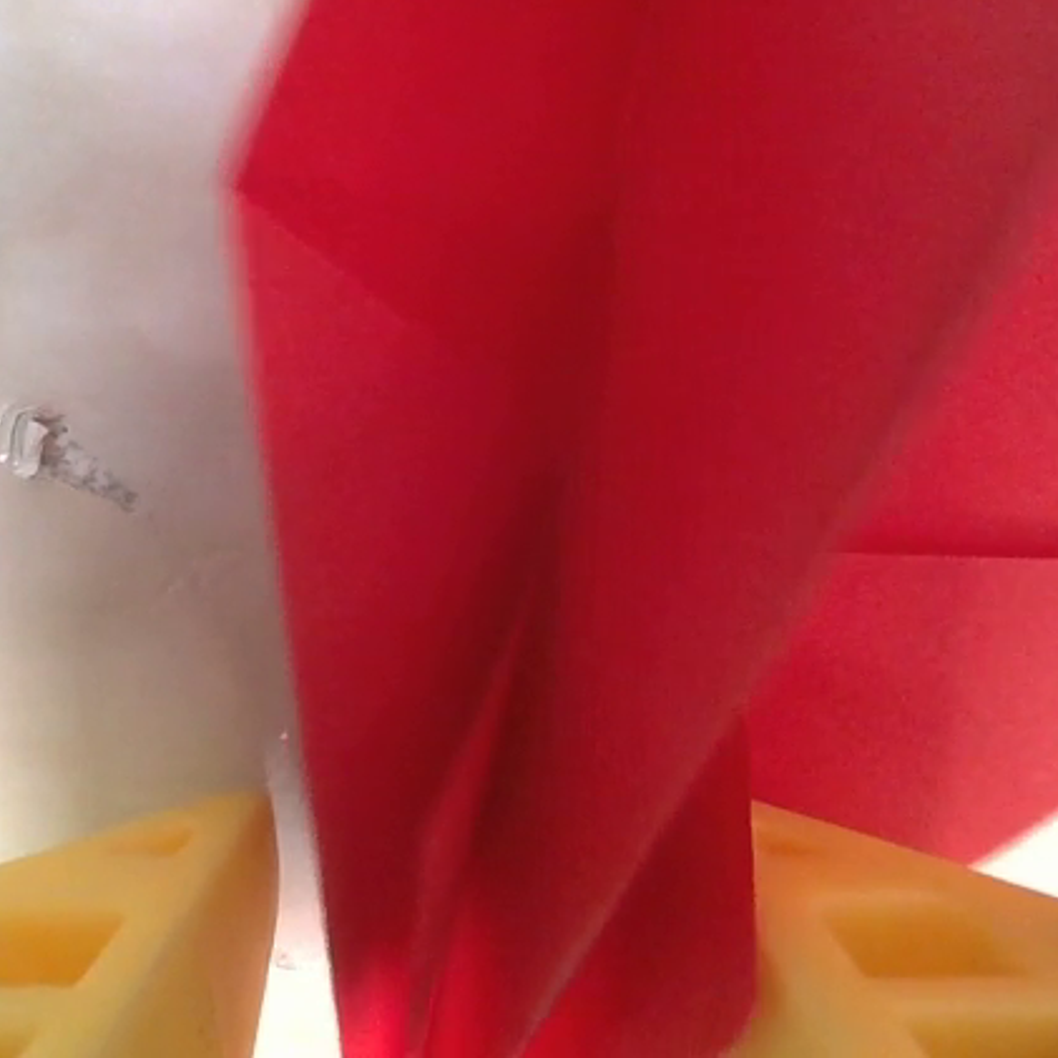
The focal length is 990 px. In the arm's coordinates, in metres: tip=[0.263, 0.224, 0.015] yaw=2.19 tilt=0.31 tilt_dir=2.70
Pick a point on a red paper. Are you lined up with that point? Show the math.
Red paper: pixel (523, 541)
Spot straight below the gripper: (453, 783)
Offset right in the picture ≈ 0.007 m
Offset up in the picture ≈ 0.027 m
Picture right, in the arm's axes = (cos(yaw), sin(yaw)) = (cos(2.19), sin(2.19)) = (-0.580, 0.814)
Picture up, in the arm's axes = (-sin(yaw), cos(yaw)) = (-0.814, -0.580)
Move = offset right × picture right + offset up × picture up = 0.007 × (-0.580, 0.814) + 0.027 × (-0.814, -0.580) = (-0.026, -0.010) m
Goal = tip + move = (0.263, 0.224) + (-0.026, -0.010) = (0.237, 0.214) m
Distance to move = √((-0.026)² + (-0.010)²) = 0.028 m
Lined up (within 0.02 m)? 0.028 ≥ 0.02, so no
